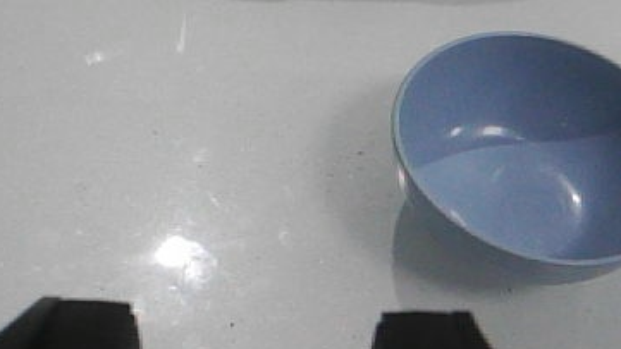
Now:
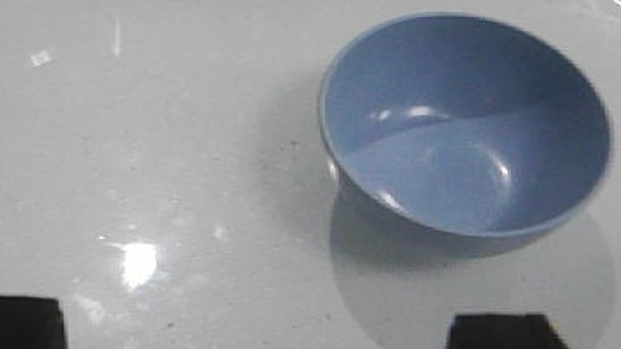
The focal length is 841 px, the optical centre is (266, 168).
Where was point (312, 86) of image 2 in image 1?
[380, 98]
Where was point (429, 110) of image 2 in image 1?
[500, 131]
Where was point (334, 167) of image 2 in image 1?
[404, 180]
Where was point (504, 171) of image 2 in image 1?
[576, 198]
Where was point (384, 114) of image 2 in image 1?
[455, 131]
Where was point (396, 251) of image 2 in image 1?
[459, 270]
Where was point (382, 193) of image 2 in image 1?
[451, 210]
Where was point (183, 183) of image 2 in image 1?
[248, 185]
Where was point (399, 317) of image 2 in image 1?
hidden
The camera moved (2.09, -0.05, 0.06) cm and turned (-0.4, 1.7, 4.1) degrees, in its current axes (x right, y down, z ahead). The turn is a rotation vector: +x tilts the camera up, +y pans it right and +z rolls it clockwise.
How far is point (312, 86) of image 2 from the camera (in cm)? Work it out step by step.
Match in image 1: (380, 98)
Lens distortion: small
Without the rotation = (380, 98) rotated by (0.4, -1.7, -4.1) degrees = (349, 85)
Shift in x = 349 − 312 = 37 px
Pixels from centre = 349 − 266 = 83 px
Depth = (focal length × move right − pixels from centre × move ahead) ÷ shift = (841 × 2.09 − 83 × 0.06) ÷ 37 = (1757.69 − 4.98) ÷ 37 = 1752.71 ÷ 37 = 47.4 cm
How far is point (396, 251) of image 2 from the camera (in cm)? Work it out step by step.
Match in image 1: (459, 270)
Lens distortion: small
Without the rotation = (459, 270) rotated by (0.4, -1.7, -4.1) degrees = (439, 250)
Shift in x = 439 − 396 = 43 px
Pixels from centre = 439 − 266 = 173 px
Depth = (focal length × move right − pixels from centre × move ahead) ÷ shift = (841 × 2.09 − 173 × 0.06) ÷ 43 = (1757.69 − 10.38) ÷ 43 = 1747.31 ÷ 43 = 40.6 cm
